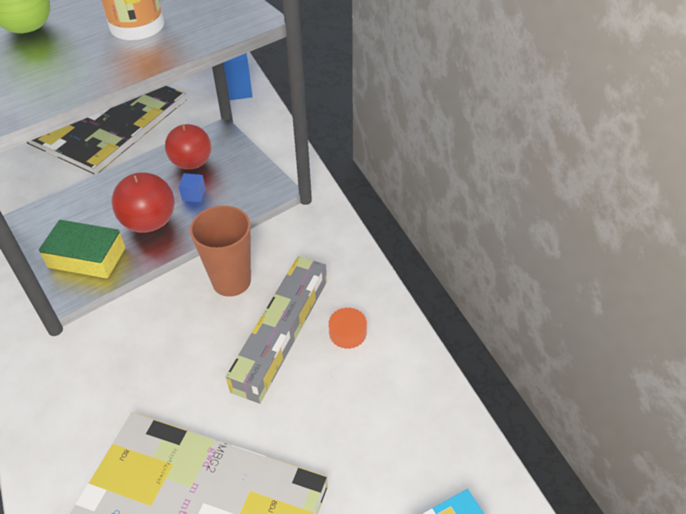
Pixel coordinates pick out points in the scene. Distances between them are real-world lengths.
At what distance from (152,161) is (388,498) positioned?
62.6 cm

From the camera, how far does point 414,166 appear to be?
5.419 feet

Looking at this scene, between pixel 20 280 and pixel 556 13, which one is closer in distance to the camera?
pixel 20 280

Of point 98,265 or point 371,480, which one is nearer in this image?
point 371,480

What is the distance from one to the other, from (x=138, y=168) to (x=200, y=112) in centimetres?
17.4

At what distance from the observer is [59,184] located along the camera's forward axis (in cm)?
108.1

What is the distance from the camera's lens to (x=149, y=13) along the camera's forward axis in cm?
79.5

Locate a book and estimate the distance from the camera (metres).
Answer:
(109, 130), 1.142 metres

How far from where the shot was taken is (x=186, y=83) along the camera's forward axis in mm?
1249

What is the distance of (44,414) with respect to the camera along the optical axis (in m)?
0.823

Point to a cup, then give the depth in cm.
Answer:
(226,260), 86.6 cm

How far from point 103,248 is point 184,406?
244mm

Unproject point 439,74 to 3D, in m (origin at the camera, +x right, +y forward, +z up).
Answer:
(0.189, 1.395, 0.360)

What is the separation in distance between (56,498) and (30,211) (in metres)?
0.442

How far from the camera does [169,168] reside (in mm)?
1076

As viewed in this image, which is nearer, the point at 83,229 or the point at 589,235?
the point at 83,229

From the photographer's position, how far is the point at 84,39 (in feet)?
2.655

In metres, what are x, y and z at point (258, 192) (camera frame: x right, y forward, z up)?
(-0.124, 1.039, 0.095)

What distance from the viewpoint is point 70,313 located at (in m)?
0.898
